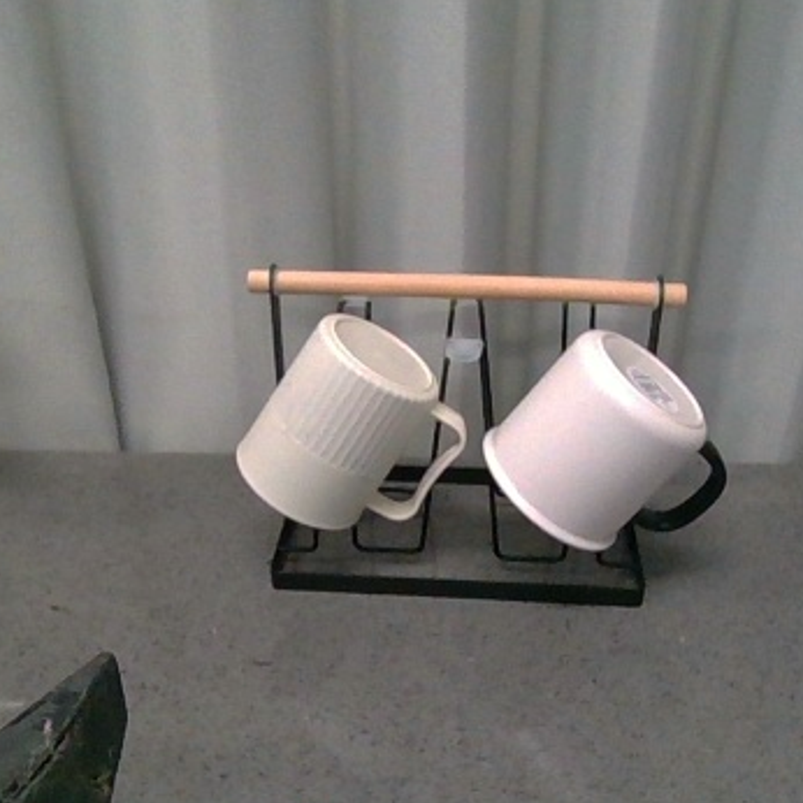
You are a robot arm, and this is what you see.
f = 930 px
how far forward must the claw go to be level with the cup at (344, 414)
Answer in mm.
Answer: About 356mm along the axis.
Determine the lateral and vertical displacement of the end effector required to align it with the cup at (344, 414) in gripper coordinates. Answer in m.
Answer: It's 0.043m left and 0.146m down.
